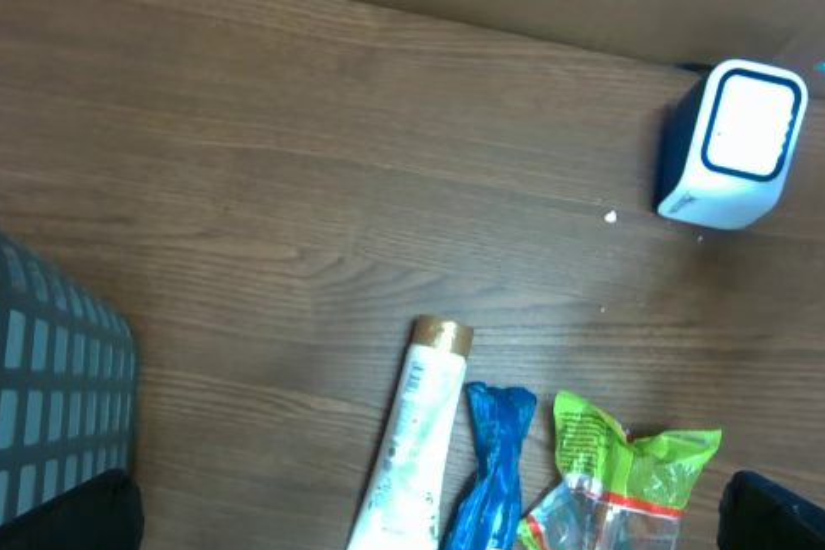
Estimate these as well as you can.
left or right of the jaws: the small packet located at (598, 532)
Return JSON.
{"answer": "right"}
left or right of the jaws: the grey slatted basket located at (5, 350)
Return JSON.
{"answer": "left"}
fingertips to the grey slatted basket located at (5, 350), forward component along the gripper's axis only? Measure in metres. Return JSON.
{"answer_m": 0.140}
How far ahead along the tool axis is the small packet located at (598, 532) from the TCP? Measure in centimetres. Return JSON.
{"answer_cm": 23.1}
